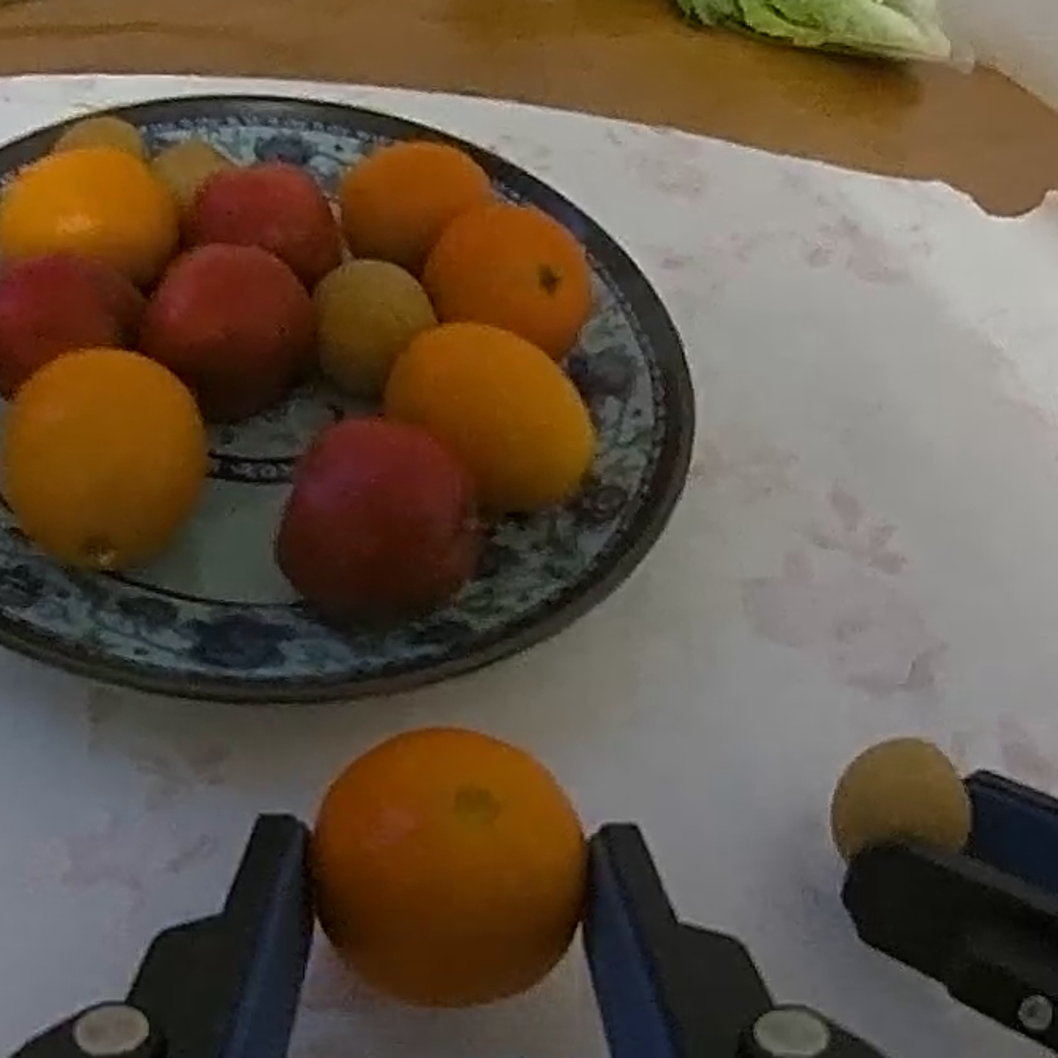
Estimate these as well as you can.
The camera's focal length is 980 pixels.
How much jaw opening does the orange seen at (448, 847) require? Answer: 3.2 cm
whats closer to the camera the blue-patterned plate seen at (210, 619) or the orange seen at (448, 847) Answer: the orange
